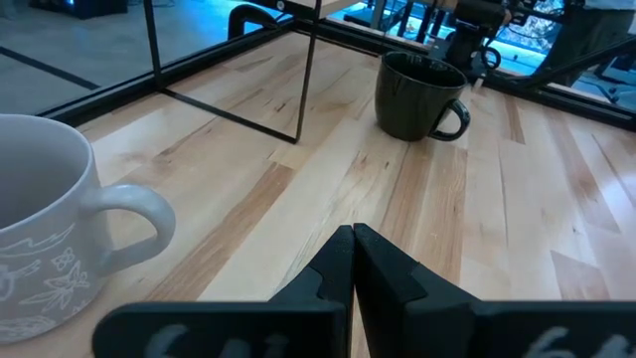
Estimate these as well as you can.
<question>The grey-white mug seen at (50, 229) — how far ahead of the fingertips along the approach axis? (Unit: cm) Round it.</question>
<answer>3 cm.</answer>
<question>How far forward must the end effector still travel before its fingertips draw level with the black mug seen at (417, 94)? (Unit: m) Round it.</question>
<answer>0.29 m.</answer>
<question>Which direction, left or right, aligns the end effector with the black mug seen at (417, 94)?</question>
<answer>Right.</answer>
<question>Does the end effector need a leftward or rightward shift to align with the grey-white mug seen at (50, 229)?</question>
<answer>Left.</answer>
